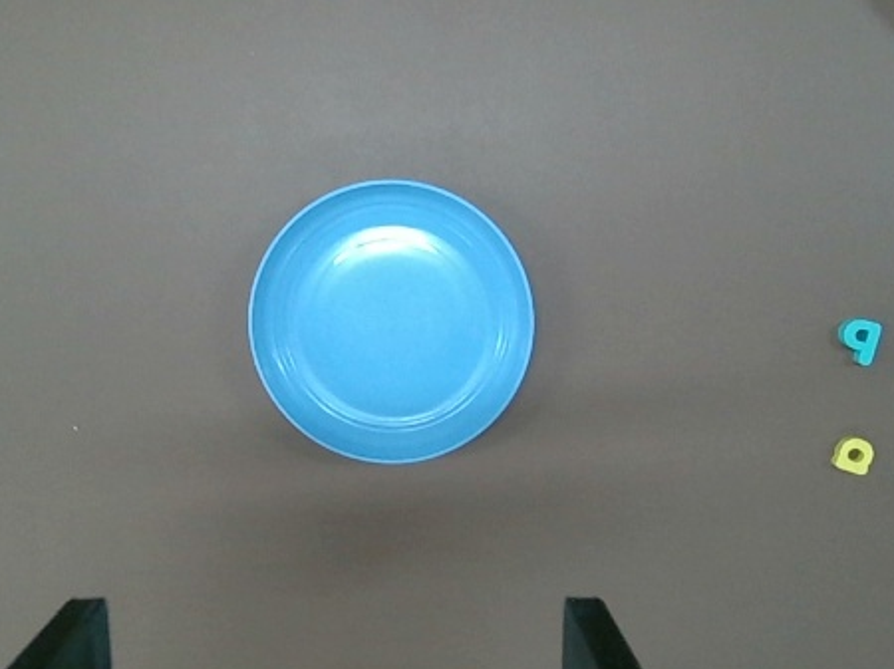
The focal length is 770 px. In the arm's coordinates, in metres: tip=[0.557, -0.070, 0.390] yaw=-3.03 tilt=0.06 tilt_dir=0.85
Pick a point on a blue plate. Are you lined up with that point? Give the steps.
Blue plate: at (392, 324)
Spot straight below the gripper: (396, 341)
Gap right in the image ~ -0.003 m
Gap up in the image ~ 0.011 m
Image right, in the arm's axes = (cos(yaw), sin(yaw)) = (cos(-3.03), sin(-3.03)) = (-0.994, -0.111)
Image up, in the arm's axes = (-sin(yaw), cos(yaw)) = (0.111, -0.994)
Move = gap right * image right + gap up * image up = -0.003 * (-0.994, -0.111) + 0.011 * (0.111, -0.994) = (0.004, -0.011) m
Target = tip + move = (0.557, -0.070) + (0.004, -0.011) = (0.561, -0.081) m
Distance to move = sqrt(0.004**2 + (-0.011)**2) = 0.012 m
Lined up (within 0.02 m)? 0.012 < 0.02, so yes
